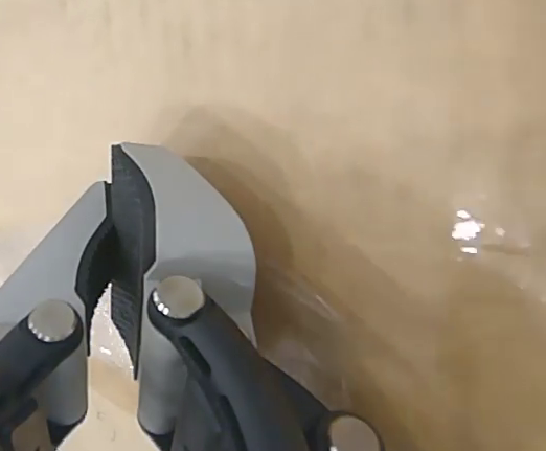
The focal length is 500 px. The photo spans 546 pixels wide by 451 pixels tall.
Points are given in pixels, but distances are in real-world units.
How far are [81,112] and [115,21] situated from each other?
31mm

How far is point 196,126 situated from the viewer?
11.9 centimetres

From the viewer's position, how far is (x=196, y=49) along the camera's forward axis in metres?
0.111

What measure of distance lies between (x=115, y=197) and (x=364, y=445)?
0.061 m

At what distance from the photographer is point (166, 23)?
11.0 centimetres

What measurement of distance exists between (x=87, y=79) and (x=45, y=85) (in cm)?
2.1

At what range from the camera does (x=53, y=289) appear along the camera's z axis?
0.084 meters

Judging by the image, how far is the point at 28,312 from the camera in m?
0.079

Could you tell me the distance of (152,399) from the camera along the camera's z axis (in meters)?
0.093

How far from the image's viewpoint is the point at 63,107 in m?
0.137

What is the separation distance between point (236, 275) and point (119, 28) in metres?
0.067

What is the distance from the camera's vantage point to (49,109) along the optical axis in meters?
0.142

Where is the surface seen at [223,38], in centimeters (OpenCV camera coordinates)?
(-1.1, -3.9, 10.9)

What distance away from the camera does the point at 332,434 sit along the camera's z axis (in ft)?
0.251

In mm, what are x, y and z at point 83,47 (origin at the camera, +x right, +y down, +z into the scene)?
(-50, -45, 125)

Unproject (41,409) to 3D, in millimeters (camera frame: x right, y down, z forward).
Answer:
(-35, 29, 74)
